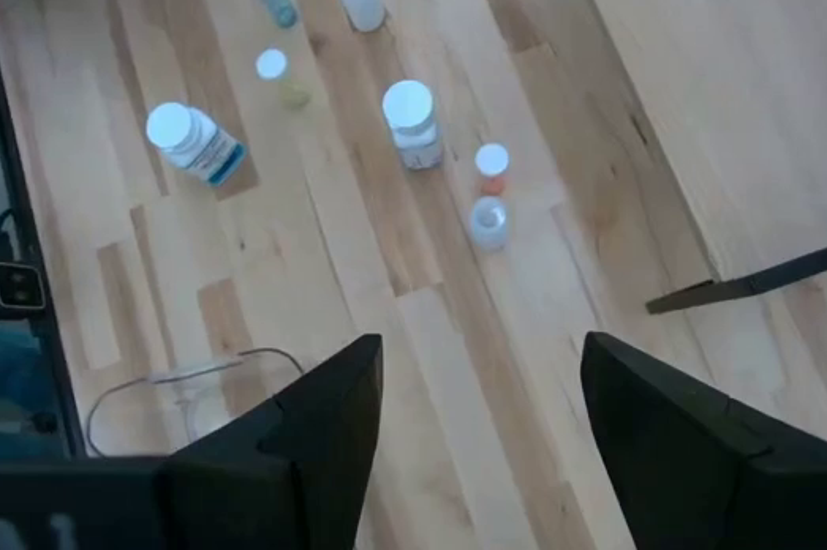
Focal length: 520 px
> in the frame, does the white bottle at x=407, y=106 sit left or right of the small pale translucent bottle at x=274, y=62?
right
> Compared with 1.9 centimeters, is the white bottle at x=407, y=106 wider? (yes/no)
yes
